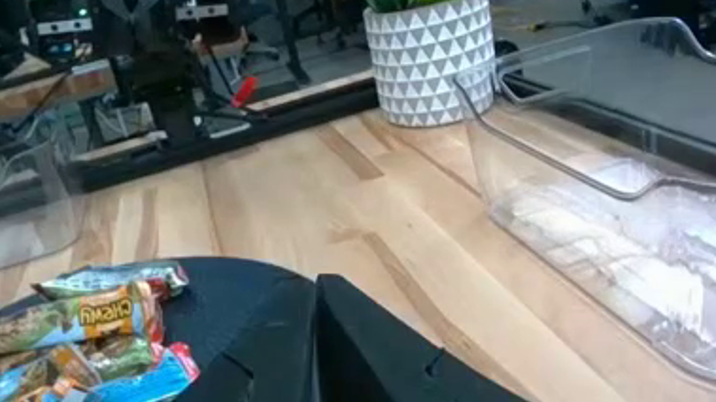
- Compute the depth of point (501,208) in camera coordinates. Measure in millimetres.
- 488 mm.
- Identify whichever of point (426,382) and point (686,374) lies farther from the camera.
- Point (686,374).
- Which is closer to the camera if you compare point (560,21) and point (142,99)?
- Point (142,99).
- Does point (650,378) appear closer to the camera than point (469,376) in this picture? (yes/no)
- No.
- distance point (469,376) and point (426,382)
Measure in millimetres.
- 6 mm.
